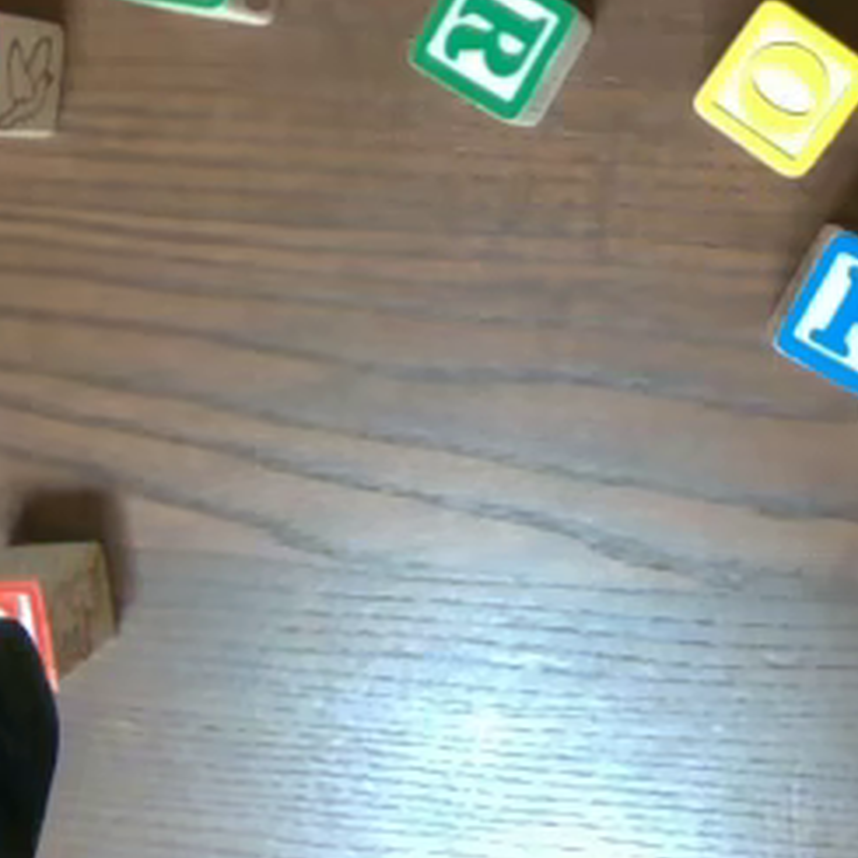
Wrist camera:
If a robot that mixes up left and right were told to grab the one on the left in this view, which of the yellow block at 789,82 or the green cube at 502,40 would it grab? The yellow block
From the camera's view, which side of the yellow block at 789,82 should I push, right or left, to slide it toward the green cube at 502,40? Right
